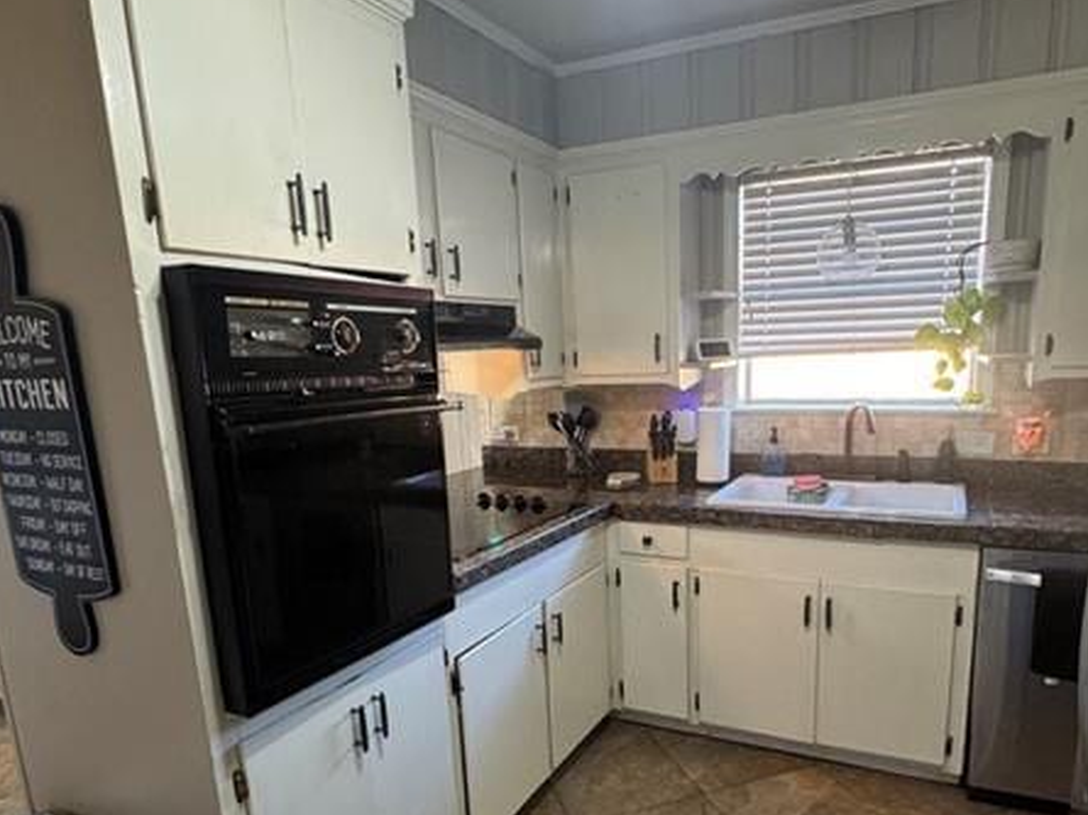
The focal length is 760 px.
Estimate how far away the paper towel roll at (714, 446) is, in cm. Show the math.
Edge pixels: (716, 405), (712, 486)
Physical span: about 32.4 cm
Span in the image = sqrt((716 - 712)^2 + (486 - 405)^2) = 81 px
Depth = focal length * physical span / span in the image = 760 * 32.4 / 81 = 304.0 cm
